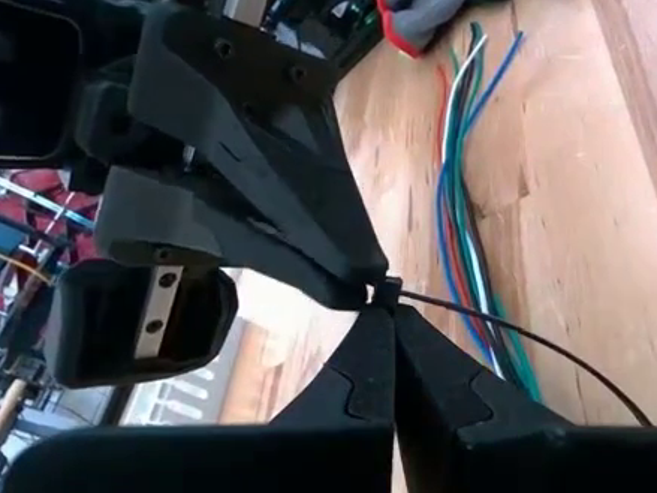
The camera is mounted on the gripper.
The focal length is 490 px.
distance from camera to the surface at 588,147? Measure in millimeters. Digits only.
186
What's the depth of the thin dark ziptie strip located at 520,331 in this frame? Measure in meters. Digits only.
0.164
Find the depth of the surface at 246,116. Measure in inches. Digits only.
4.7
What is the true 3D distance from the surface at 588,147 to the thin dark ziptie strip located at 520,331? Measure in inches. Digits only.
3.2
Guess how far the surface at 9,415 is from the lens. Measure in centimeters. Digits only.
222.6
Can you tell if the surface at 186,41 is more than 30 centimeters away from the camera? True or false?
False.
